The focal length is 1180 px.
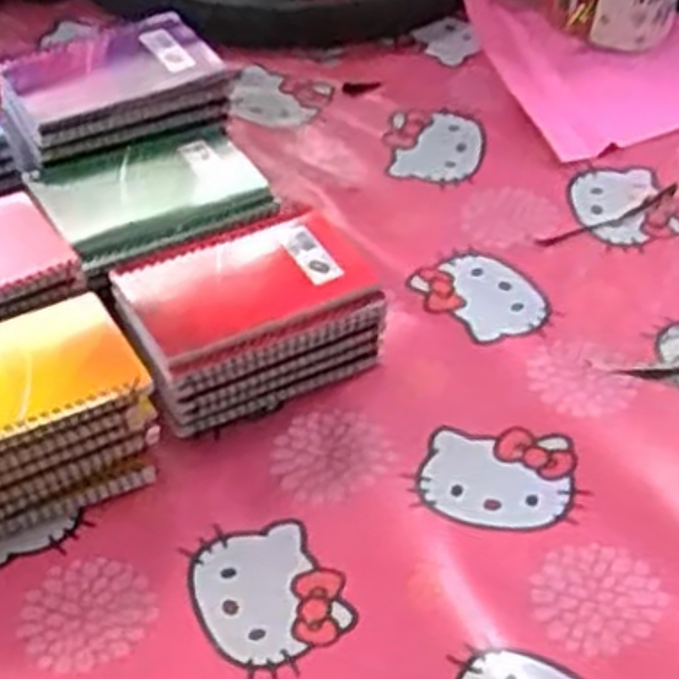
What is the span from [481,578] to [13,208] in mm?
350

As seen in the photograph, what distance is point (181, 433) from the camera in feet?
2.137

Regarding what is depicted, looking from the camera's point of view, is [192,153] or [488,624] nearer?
[488,624]

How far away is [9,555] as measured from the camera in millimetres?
597

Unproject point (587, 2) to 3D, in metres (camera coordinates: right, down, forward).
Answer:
(0.191, -0.259, 0.944)

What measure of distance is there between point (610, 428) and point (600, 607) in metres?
0.121

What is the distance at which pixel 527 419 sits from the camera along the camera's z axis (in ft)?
2.206

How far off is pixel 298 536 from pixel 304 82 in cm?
41.9

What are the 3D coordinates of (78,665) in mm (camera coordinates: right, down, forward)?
(-125, 157, 553)

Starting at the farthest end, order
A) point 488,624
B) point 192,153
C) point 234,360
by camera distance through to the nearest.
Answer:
point 192,153, point 234,360, point 488,624

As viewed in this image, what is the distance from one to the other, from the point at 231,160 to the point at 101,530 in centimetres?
26.7

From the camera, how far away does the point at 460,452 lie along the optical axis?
65.7 centimetres

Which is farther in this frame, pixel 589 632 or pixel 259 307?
pixel 259 307

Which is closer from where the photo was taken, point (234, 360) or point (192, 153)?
point (234, 360)

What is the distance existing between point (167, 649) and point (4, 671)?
3.07 inches

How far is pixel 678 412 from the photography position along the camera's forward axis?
2.261ft

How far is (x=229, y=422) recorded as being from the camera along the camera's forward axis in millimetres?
664

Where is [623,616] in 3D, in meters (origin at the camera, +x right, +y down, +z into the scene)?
(0.140, 0.138, 0.584)

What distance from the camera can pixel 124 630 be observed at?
1.857 ft

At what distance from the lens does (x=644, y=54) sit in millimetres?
937

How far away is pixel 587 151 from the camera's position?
2.789ft

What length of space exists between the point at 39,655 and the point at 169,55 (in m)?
0.419

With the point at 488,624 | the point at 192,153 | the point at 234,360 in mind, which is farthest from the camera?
the point at 192,153
